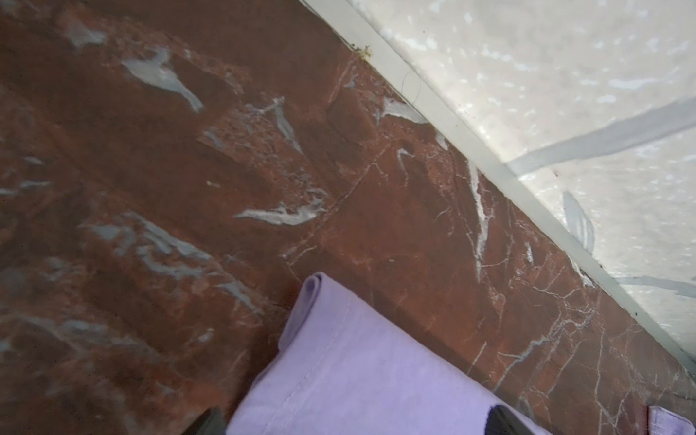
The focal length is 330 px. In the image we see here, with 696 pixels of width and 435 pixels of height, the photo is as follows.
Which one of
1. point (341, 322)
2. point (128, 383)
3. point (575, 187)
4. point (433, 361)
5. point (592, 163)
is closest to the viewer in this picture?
point (128, 383)

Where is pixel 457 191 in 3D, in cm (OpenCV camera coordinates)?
(6.4, -1.3, 18.9)

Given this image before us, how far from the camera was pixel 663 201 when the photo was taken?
0.743 feet

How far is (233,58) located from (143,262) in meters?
0.077

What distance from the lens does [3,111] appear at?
0.310 feet

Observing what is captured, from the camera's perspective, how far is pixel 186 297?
0.364 ft

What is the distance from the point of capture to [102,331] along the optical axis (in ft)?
0.322

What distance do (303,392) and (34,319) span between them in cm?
8.4

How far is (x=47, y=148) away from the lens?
0.322ft

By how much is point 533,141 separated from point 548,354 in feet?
0.456

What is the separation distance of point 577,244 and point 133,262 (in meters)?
0.341

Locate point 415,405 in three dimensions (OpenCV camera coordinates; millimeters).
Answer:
(33, 84, 151)

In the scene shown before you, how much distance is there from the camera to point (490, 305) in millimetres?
193

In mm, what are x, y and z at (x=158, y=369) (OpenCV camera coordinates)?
(-60, 46, 104)

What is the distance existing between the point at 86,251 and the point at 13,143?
0.032 m

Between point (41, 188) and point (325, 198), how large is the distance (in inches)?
3.57

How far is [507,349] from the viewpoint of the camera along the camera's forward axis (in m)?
0.197

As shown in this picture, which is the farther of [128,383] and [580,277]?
[580,277]

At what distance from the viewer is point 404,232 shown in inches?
6.47

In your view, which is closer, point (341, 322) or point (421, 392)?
point (341, 322)

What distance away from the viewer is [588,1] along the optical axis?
0.147m

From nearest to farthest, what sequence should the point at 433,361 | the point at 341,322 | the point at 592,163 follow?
the point at 341,322 < the point at 433,361 < the point at 592,163

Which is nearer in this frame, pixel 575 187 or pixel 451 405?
pixel 451 405
